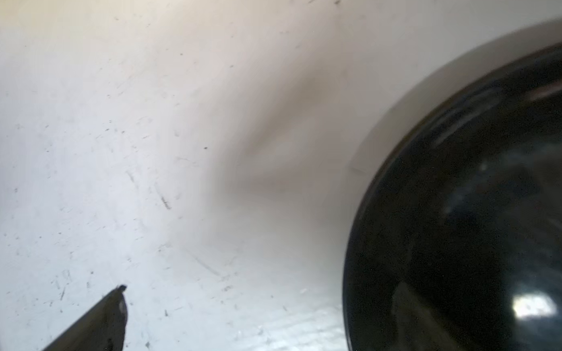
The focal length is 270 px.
How far away from the viewer does the spot at (x=474, y=253) sit?
A: 61 mm B: 95 mm C: 225 mm D: 146 mm

B

How far away from the viewer does the spot at (x=154, y=98) sit?
A: 150 mm B: 77 mm C: 294 mm

A

Where along the depth axis is the spot at (x=4, y=276), counting from the camera?
A: 227 mm B: 140 mm

A

From where this photo was taken, how far away is the spot at (x=220, y=228)?
A: 292 mm B: 608 mm C: 140 mm D: 67 mm

C

I'd like the distance from the camera to the spot at (x=329, y=0).
A: 67 mm B: 110 mm

B

What's the depth to the spot at (x=380, y=174)?
A: 101 mm B: 46 mm

A

